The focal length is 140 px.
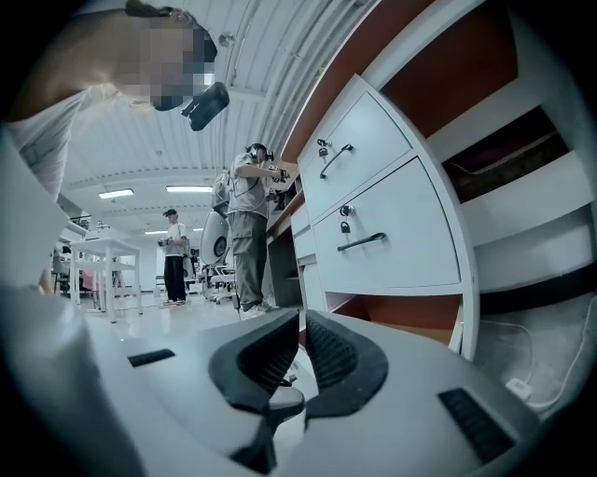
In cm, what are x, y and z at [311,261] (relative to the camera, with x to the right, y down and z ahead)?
(5.4, 11.2, 69.9)

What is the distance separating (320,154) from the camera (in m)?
0.29

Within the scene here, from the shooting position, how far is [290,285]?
1.36 m

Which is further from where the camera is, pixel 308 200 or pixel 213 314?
pixel 213 314

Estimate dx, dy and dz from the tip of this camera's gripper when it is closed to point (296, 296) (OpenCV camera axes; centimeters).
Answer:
(-3.4, 52.8, 125.0)

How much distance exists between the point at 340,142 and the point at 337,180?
0.09m

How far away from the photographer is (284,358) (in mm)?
79

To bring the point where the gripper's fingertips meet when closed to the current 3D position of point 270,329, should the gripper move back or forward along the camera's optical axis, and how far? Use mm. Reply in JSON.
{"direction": "back", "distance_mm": 31}

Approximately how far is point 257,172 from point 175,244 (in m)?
2.08

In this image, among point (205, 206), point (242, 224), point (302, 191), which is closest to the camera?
point (302, 191)

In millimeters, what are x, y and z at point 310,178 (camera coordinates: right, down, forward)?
(30, -182, 402)

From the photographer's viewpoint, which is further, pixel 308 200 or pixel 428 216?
pixel 308 200

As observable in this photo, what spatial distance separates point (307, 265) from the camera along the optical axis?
0.75 m

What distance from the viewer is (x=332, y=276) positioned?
0.34 metres

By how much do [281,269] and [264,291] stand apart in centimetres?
33.4

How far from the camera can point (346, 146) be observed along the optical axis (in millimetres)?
247

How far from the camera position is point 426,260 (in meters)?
0.15

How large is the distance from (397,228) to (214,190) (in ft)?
4.13

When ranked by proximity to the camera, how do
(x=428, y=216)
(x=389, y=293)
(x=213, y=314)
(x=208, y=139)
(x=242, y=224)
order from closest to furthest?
(x=428, y=216) → (x=389, y=293) → (x=242, y=224) → (x=213, y=314) → (x=208, y=139)

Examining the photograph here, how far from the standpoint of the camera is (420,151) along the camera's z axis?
0.14 meters

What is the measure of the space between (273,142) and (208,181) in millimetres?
1981

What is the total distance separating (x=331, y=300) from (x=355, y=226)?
0.21 metres

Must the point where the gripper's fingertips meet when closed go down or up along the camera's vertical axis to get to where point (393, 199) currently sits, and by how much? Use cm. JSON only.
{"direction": "up", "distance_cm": 11.3}

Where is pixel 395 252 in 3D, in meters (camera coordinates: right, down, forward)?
(0.147, 0.020, 0.192)

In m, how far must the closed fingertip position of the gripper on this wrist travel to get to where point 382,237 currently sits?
0.18

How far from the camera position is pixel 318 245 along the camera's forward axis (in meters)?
0.39

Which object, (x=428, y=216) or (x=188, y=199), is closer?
(x=428, y=216)
